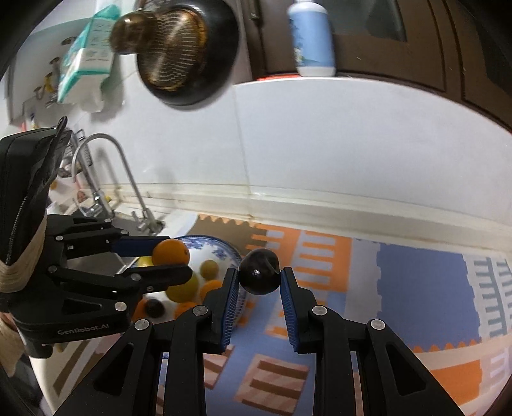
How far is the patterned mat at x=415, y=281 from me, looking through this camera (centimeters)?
The estimated depth of the patterned mat at x=415, y=281 from the camera is 21.1 centimeters.
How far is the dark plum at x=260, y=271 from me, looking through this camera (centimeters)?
The estimated depth of the dark plum at x=260, y=271 from the camera is 11.5 centimeters.
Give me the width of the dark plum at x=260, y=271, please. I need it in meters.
The true width of the dark plum at x=260, y=271 is 0.026 meters.
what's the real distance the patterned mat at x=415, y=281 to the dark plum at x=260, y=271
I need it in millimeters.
The Euclidean distance from the patterned mat at x=415, y=281 to the dark plum at x=260, y=271 measures 254 millimeters.
